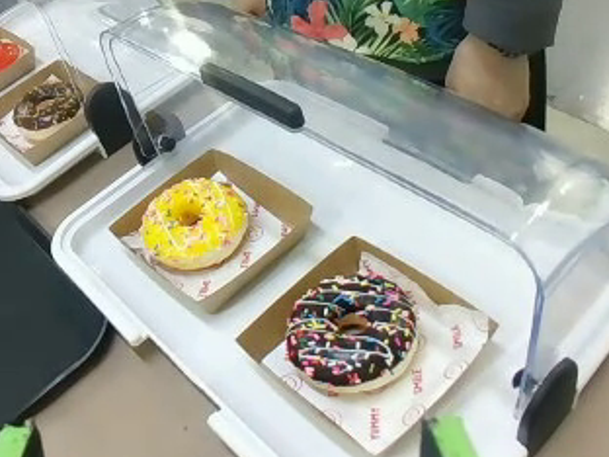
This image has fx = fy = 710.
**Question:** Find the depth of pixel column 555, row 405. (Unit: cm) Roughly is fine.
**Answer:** 41 cm

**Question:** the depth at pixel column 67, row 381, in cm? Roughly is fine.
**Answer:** 55 cm

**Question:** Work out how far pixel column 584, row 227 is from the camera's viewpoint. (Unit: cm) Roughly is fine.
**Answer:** 35 cm

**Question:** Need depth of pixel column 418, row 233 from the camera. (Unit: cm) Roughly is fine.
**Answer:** 58 cm

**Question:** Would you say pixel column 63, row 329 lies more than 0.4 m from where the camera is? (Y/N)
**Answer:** Y

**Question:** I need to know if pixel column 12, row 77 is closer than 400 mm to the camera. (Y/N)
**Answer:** N

